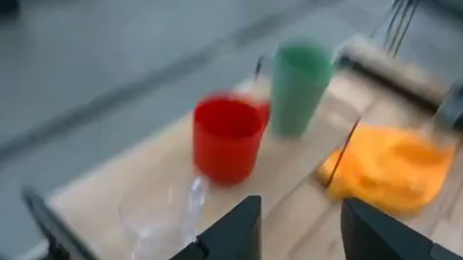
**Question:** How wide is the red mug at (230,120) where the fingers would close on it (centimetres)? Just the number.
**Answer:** 7.7

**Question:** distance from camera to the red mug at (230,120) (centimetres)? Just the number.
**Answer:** 46.3

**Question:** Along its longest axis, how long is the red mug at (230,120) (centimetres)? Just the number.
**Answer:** 10.8

